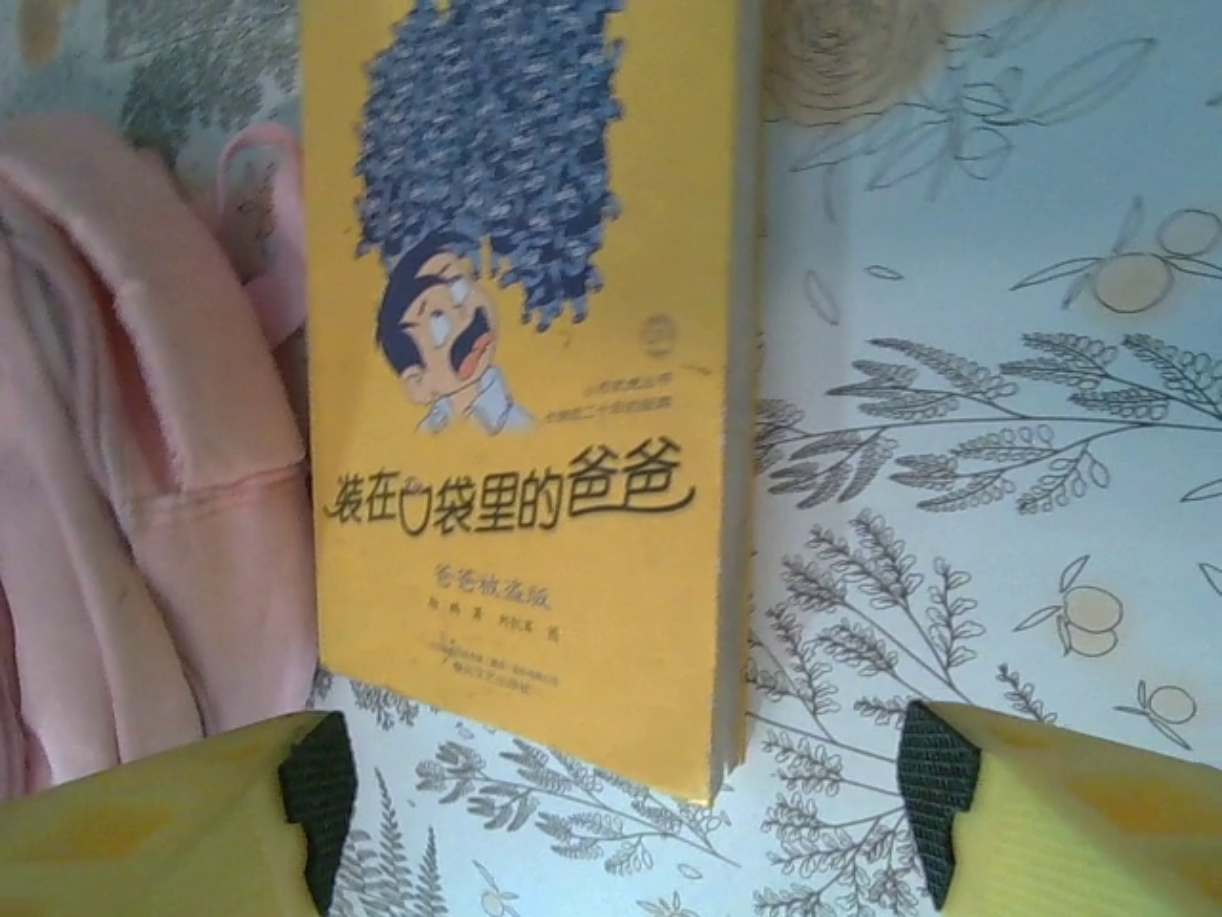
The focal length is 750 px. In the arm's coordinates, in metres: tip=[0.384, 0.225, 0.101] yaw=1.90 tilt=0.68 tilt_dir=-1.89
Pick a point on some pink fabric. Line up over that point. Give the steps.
Pink fabric: at (115, 478)
Where the gripper would land: (830, 599)
Offset right in the image ≈ -0.179 m
Offset up in the image ≈ 0.027 m
Image right, in the arm's axes = (cos(yaw), sin(yaw)) = (cos(1.90), sin(1.90)) = (-0.323, 0.946)
Image up, in the arm's axes = (-sin(yaw), cos(yaw)) = (-0.946, -0.323)
Move = offset right × image right + offset up × image up = -0.179 × (-0.323, 0.946) + 0.027 × (-0.946, -0.323) = (0.032, -0.178) m
Goal = tip + move = (0.384, 0.225) + (0.032, -0.178) = (0.416, 0.047) m
Distance to move = √(0.032² + (-0.178)²) = 0.181 m
Lined up already (within 0.02 m)? 0.181 ≥ 0.02, so no
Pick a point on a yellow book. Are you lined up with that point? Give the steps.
Yellow book: at (535, 383)
Where the gripper would land: (830, 599)
Offset right in the image ≈ -0.066 m
Offset up in the image ≈ 0.050 m
Image right, in the arm's axes = (cos(yaw), sin(yaw)) = (cos(1.90), sin(1.90)) = (-0.323, 0.946)
Image up, in the arm's axes = (-sin(yaw), cos(yaw)) = (-0.946, -0.323)
Move = offset right × image right + offset up × image up = -0.066 × (-0.323, 0.946) + 0.050 × (-0.946, -0.323) = (-0.026, -0.079) m
Goal = tip + move = (0.384, 0.225) + (-0.026, -0.079) = (0.358, 0.146) m
Distance to move = √((-0.026)² + (-0.079)²) = 0.083 m
Lined up (within 0.02 m)? 0.083 ≥ 0.02, so no
